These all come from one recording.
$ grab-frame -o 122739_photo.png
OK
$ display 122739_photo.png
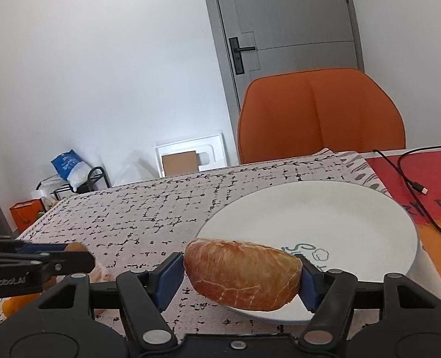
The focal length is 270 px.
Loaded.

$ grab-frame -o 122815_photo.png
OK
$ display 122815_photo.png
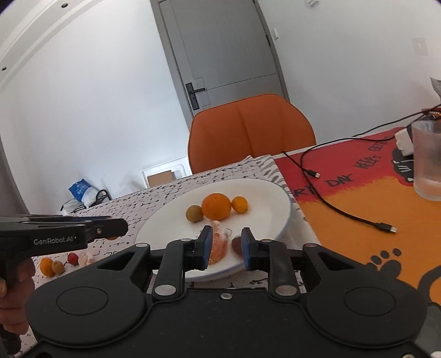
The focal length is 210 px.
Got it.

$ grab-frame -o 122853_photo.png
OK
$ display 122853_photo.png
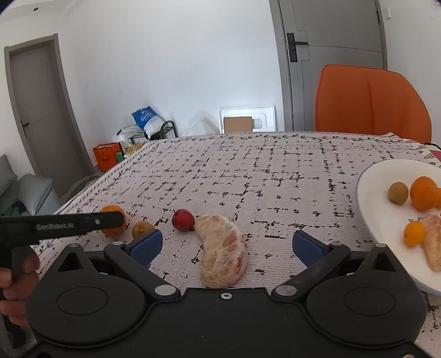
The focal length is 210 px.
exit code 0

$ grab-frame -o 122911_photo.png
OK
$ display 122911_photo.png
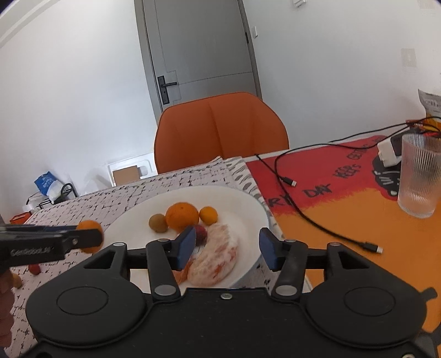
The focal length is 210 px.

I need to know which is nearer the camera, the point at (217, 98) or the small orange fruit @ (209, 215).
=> small orange fruit @ (209, 215)
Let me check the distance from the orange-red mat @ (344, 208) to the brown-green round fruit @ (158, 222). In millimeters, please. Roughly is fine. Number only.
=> 257
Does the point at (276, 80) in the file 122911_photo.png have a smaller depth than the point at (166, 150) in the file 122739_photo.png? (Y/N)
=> Y
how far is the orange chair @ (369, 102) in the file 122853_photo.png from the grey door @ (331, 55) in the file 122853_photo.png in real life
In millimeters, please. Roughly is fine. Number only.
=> 959
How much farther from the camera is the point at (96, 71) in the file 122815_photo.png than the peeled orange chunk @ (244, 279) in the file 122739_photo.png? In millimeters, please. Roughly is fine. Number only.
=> 1309
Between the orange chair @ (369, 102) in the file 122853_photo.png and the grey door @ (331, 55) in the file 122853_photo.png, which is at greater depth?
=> grey door
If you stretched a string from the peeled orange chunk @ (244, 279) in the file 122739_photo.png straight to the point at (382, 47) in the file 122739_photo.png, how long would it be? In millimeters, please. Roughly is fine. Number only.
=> 1483
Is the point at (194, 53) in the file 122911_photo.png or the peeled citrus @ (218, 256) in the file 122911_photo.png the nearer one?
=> peeled citrus @ (218, 256) in the file 122911_photo.png
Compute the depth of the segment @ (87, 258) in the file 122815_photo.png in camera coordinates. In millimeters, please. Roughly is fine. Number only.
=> 263
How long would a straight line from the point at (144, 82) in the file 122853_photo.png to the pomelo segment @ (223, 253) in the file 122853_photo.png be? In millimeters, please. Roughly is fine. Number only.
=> 2032
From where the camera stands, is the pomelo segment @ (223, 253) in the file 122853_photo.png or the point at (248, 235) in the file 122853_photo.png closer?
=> pomelo segment @ (223, 253) in the file 122853_photo.png
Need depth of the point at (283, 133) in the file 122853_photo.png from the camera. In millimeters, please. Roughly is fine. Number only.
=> 429
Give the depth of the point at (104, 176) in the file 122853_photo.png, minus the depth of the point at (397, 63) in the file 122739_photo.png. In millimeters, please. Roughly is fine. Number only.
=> -611
